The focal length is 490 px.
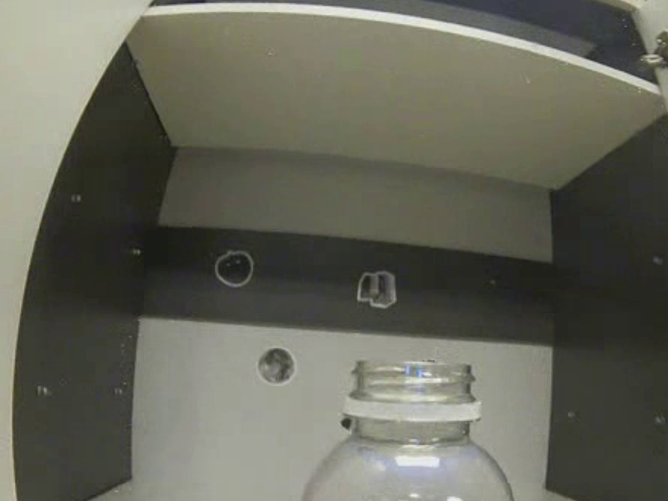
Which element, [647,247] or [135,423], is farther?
[135,423]

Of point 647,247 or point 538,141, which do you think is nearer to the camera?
point 647,247

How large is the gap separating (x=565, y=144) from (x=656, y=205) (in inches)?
5.67

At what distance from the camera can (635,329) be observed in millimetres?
364

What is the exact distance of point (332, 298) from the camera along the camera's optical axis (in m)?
0.518

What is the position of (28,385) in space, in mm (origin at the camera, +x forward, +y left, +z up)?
(248, 194, -79)

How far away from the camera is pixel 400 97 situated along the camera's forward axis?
0.450 metres

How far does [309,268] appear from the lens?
52.6cm

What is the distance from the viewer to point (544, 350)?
52.2 centimetres

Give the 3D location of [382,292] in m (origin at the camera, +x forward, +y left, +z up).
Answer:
(0.524, -0.053, -0.052)

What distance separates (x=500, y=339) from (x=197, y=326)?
0.339m

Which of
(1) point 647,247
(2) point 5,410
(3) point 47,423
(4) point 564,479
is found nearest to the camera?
(2) point 5,410

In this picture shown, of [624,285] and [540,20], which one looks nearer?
[624,285]

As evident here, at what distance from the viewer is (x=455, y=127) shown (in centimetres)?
48.7

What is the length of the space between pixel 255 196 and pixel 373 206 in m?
0.135

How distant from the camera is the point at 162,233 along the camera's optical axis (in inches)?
20.63

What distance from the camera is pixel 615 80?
0.358 m

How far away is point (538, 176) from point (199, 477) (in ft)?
1.826

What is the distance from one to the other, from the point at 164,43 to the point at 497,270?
45.1 centimetres

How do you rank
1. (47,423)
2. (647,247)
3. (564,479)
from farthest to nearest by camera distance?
1. (564,479)
2. (647,247)
3. (47,423)

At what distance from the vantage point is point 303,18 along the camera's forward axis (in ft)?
1.165

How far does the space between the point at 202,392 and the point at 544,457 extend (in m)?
0.403

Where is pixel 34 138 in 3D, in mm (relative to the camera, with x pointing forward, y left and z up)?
(234, 171, 83)
